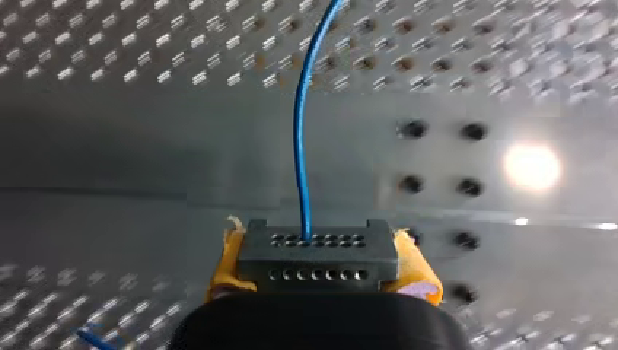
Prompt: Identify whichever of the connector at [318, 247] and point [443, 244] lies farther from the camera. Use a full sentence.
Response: Out of the connector at [318, 247] and point [443, 244], the one further from the camera is point [443, 244].

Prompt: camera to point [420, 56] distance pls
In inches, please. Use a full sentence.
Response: As far as I can tell, point [420, 56] is 9.0 in from the camera.

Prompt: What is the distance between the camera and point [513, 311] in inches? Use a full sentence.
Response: The distance from the camera to point [513, 311] is 9.5 in.

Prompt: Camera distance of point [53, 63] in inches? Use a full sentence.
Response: Measured from the camera, point [53, 63] is 9.9 in away.

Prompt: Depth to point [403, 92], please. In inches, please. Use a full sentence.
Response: The camera sees point [403, 92] at a depth of 9.2 in.

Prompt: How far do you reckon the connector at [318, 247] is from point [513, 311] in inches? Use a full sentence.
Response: The real-world distance between the connector at [318, 247] and point [513, 311] is approximately 7.0 in.

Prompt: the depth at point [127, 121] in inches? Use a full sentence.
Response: As far as I can tell, point [127, 121] is 9.9 in from the camera.

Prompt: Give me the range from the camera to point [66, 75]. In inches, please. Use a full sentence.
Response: Point [66, 75] sits 9.9 in from the camera.

